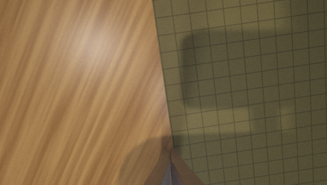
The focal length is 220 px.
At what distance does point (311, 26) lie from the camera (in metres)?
0.13

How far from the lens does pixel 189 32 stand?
13.0 cm

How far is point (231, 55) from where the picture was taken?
133 millimetres

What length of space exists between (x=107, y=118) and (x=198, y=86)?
0.06m

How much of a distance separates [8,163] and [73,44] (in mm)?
87

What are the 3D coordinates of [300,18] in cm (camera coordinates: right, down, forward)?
(8.3, -4.5, 13.1)

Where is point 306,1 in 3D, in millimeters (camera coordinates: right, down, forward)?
(86, -55, 130)

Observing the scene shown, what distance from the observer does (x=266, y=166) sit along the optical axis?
0.479 feet

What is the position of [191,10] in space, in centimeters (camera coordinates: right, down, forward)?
(1.7, -4.8, 12.8)

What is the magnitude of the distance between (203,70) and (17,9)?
0.375 ft

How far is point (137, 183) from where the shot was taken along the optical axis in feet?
0.47

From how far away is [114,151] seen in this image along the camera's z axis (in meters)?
0.14

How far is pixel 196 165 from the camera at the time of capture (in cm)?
14.4

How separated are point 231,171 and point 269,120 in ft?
0.14

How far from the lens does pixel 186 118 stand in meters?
0.14

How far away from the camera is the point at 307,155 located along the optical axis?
146 millimetres
